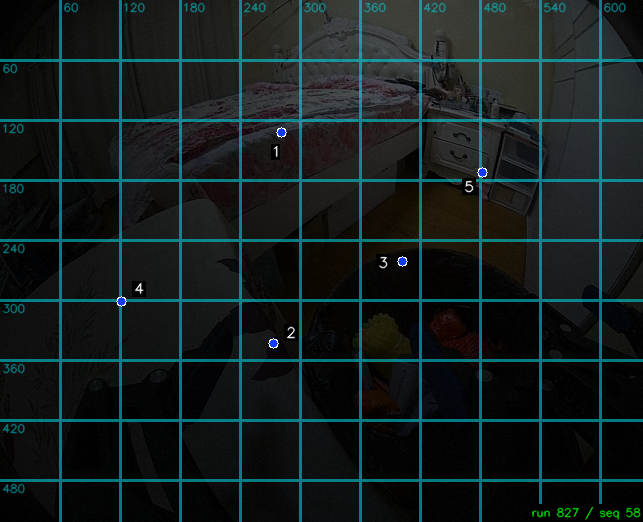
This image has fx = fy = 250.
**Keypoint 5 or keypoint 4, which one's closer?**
Keypoint 4.

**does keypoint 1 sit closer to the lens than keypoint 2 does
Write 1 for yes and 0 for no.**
0

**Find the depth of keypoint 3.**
Roughly 29.5cm.

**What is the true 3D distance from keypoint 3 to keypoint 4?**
Roughly 31.1cm.

